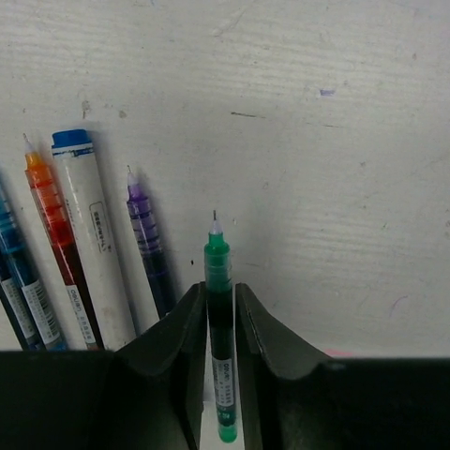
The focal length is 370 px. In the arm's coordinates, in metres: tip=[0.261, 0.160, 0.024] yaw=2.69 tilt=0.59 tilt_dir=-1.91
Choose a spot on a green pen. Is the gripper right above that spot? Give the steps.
Green pen: pixel (218, 281)
Spot straight below the gripper: (219, 275)
Gap right in the picture ≈ 0.001 m
Gap up in the picture ≈ 0.003 m
Picture right, in the arm's axes = (cos(yaw), sin(yaw)) = (cos(2.69), sin(2.69)) = (-0.900, 0.436)
Picture up, in the arm's axes = (-sin(yaw), cos(yaw)) = (-0.436, -0.900)
Move = gap right * picture right + gap up * picture up = 0.001 * (-0.900, 0.436) + 0.003 * (-0.436, -0.900) = (-0.002, -0.002) m
Target = tip + move = (0.261, 0.160) + (-0.002, -0.002) = (0.259, 0.158) m
Distance to move = sqrt((-0.002)^2 + (-0.002)^2) = 0.003 m
Lined up (within 0.02 m)? 0.003 < 0.02, so yes
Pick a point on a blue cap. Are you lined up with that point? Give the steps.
Blue cap: pixel (70, 138)
Spot straight below the gripper: (219, 275)
Gap right in the picture ≈ -0.056 m
Gap up in the picture ≈ 0.053 m
Picture right, in the arm's axes = (cos(yaw), sin(yaw)) = (cos(2.69), sin(2.69)) = (-0.900, 0.436)
Picture up, in the arm's axes = (-sin(yaw), cos(yaw)) = (-0.436, -0.900)
Move = gap right * picture right + gap up * picture up = -0.056 * (-0.900, 0.436) + 0.053 * (-0.436, -0.900) = (0.027, -0.072) m
Target = tip + move = (0.261, 0.160) + (0.027, -0.072) = (0.288, 0.088) m
Distance to move = sqrt(0.027^2 + (-0.072)^2) = 0.077 m
Lined up (within 0.02 m)? 0.077 >= 0.02, so no
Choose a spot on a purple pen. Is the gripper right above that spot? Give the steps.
Purple pen: pixel (139, 205)
Spot straight below the gripper: (219, 275)
Gap right in the picture ≈ -0.033 m
Gap up in the picture ≈ 0.026 m
Picture right, in the arm's axes = (cos(yaw), sin(yaw)) = (cos(2.69), sin(2.69)) = (-0.900, 0.436)
Picture up, in the arm's axes = (-sin(yaw), cos(yaw)) = (-0.436, -0.900)
Move = gap right * picture right + gap up * picture up = -0.033 * (-0.900, 0.436) + 0.026 * (-0.436, -0.900) = (0.018, -0.038) m
Target = tip + move = (0.261, 0.160) + (0.018, -0.038) = (0.279, 0.122) m
Distance to move = sqrt(0.018^2 + (-0.038)^2) = 0.042 m
Lined up (within 0.02 m)? 0.042 >= 0.02, so no
